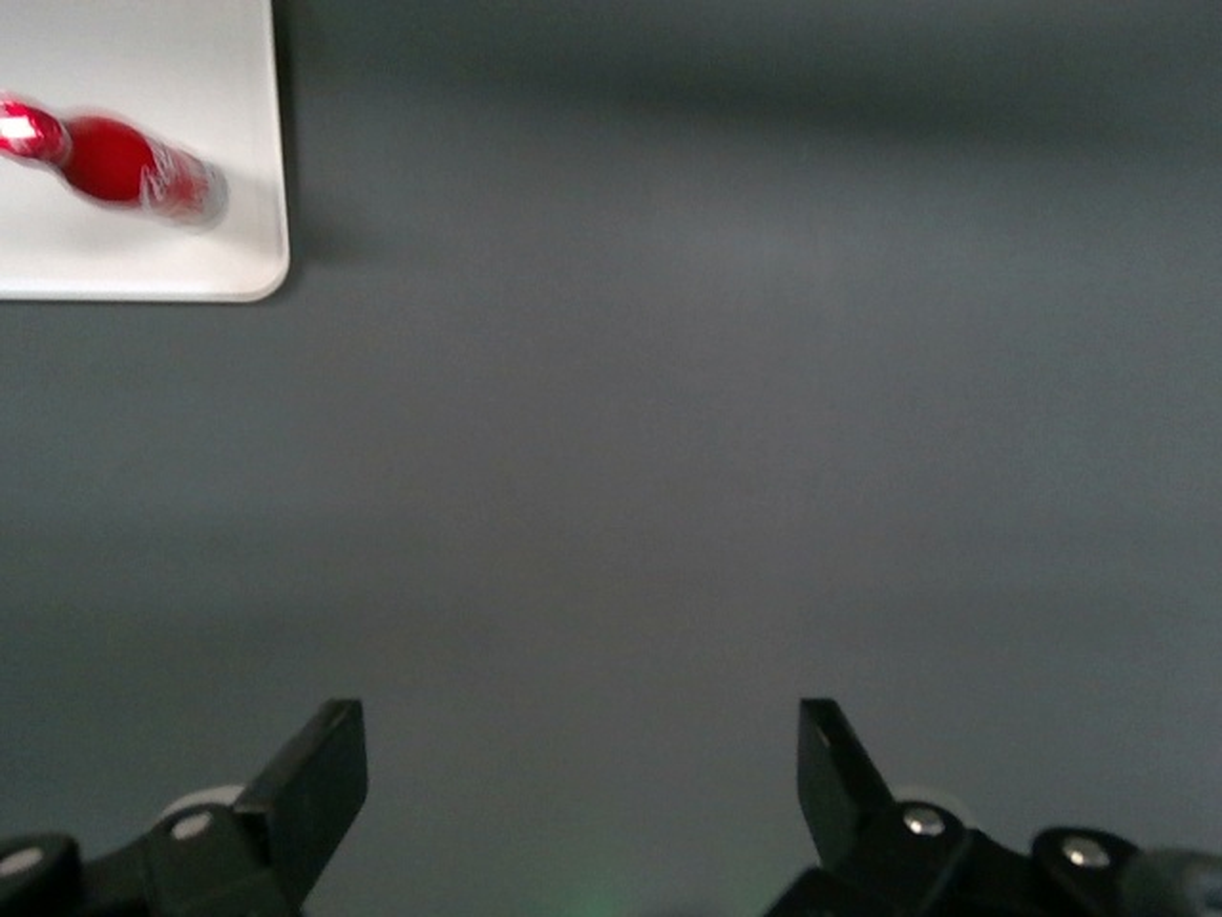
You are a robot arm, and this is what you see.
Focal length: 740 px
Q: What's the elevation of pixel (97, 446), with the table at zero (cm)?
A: approx. 0.0 centimetres
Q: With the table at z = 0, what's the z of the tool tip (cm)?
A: approx. 44.7 centimetres
